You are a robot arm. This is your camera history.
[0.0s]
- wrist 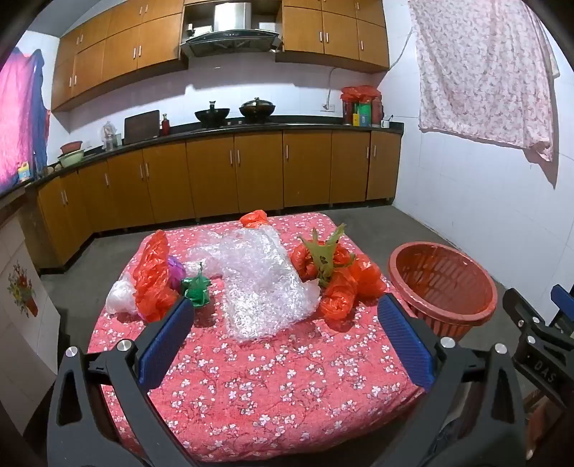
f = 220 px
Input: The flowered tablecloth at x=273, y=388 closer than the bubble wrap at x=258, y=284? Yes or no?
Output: Yes
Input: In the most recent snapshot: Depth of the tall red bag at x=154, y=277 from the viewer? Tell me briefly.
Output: 273 millimetres or so.
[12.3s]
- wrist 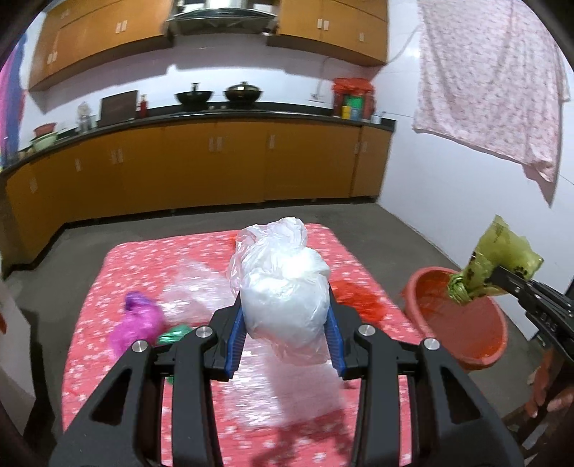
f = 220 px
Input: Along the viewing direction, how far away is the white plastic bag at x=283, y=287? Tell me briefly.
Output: It's 98 millimetres away.
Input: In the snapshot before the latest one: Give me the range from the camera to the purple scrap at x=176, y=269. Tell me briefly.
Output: The purple scrap at x=176, y=269 sits about 354 millimetres away.
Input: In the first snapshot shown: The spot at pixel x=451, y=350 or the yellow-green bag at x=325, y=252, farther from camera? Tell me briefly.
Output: The more distant is the yellow-green bag at x=325, y=252.
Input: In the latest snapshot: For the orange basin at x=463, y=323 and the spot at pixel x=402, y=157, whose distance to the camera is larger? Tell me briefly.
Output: The spot at pixel x=402, y=157 sits farther back.
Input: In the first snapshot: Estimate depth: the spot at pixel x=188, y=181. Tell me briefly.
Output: That's 1609 millimetres.
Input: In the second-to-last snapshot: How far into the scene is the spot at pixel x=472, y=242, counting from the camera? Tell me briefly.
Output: The spot at pixel x=472, y=242 sits about 1168 millimetres away.
